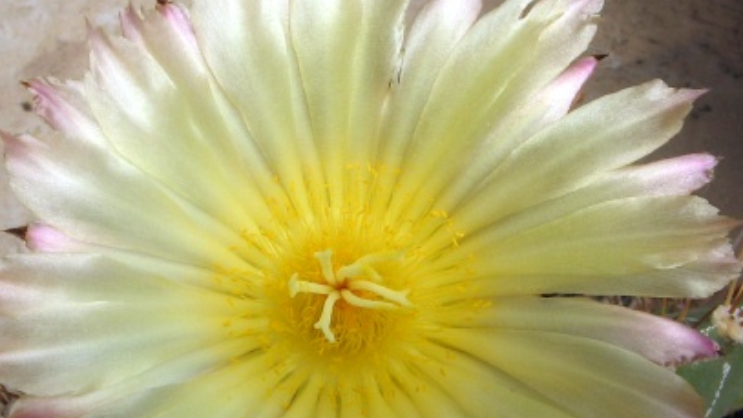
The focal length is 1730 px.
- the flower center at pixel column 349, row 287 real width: 14 millimeters
